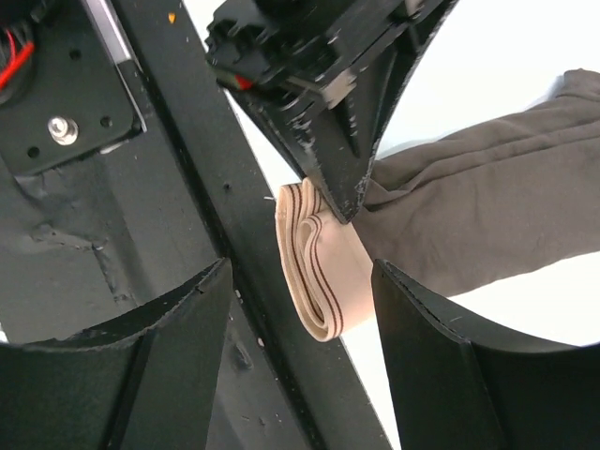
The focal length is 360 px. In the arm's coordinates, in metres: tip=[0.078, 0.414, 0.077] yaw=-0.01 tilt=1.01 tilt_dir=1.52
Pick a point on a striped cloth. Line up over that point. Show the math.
Striped cloth: at (325, 262)
Spot straight below the gripper: (292, 272)
Error right in the picture ≈ 0.018 m
Error up in the picture ≈ 0.005 m
Picture right, in the arm's axes = (cos(yaw), sin(yaw)) = (cos(-0.01), sin(-0.01)) = (1.000, -0.010)
Picture up, in the arm's axes = (-sin(yaw), cos(yaw)) = (0.010, 1.000)
Move = error right × picture right + error up × picture up = 0.018 × (1.000, -0.010) + 0.005 × (0.010, 1.000) = (0.018, 0.005) m
Goal = tip + move = (0.078, 0.414) + (0.018, 0.005) = (0.096, 0.419) m
Length of the move = √(0.018² + 0.005²) = 0.019 m
Lined up before the move (within 0.02 m)? 0.019 < 0.02, so yes
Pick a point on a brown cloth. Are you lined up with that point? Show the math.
Brown cloth: at (488, 203)
Spot straight below the gripper: (292, 272)
Error right in the picture ≈ 0.135 m
Error up in the picture ≈ 0.044 m
Picture right, in the arm's axes = (cos(yaw), sin(yaw)) = (cos(-0.01), sin(-0.01)) = (1.000, -0.010)
Picture up, in the arm's axes = (-sin(yaw), cos(yaw)) = (0.010, 1.000)
Move = error right × picture right + error up × picture up = 0.135 × (1.000, -0.010) + 0.044 × (0.010, 1.000) = (0.135, 0.043) m
Goal = tip + move = (0.078, 0.414) + (0.135, 0.043) = (0.213, 0.457) m
Length of the move = √(0.135² + 0.043²) = 0.142 m
Lined up (within 0.02 m)? 0.142 ≥ 0.02, so no
